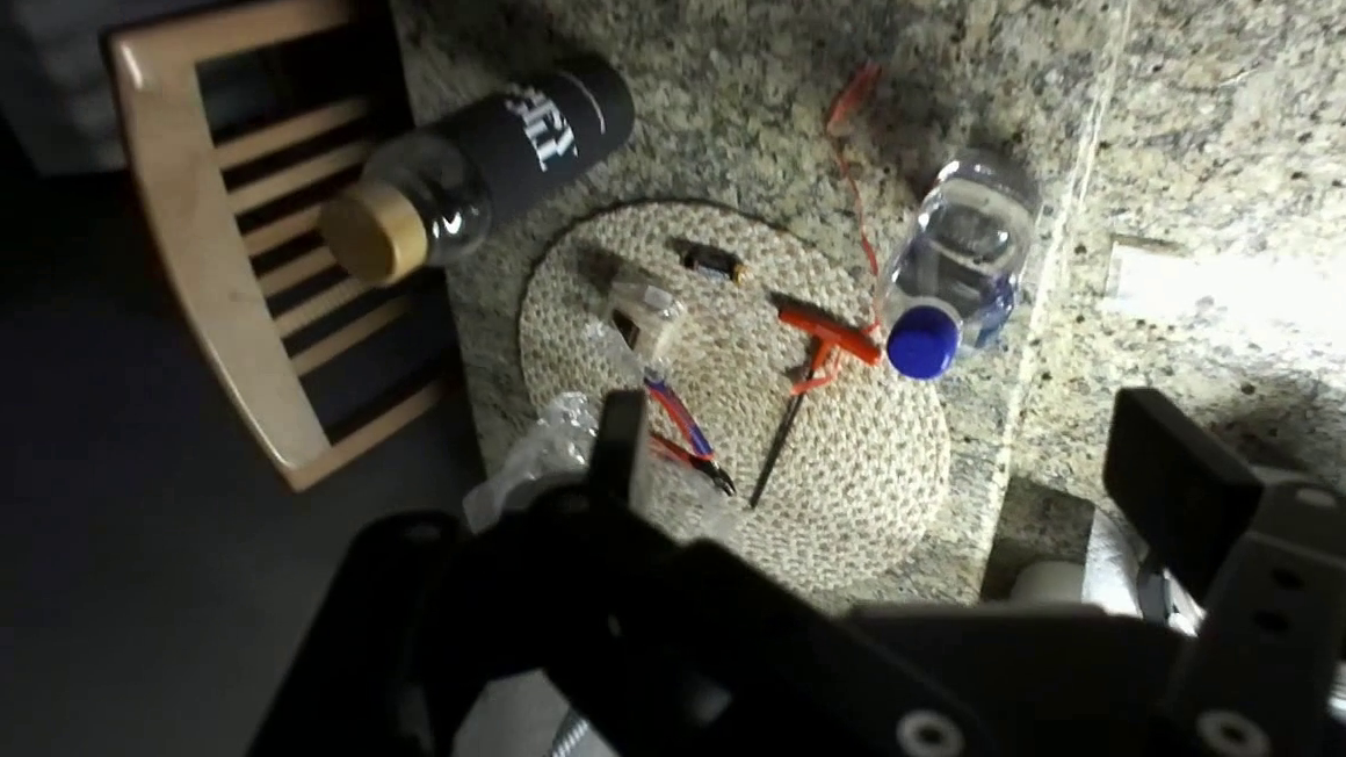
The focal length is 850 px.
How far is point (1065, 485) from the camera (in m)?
0.742
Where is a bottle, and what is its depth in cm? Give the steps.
Position in the image: (454, 180)
Edges: (452, 114), (505, 224)
Span in pixels = sqrt((505 - 452)^2 + (224 - 114)^2) = 122 px
Real span ≈ 6.6 cm
Distance from the camera = focal length * real span / span in pixels = 850 * 6.6 / 122 = 46.0 cm
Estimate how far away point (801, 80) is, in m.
0.528
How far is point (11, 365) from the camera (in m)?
1.080
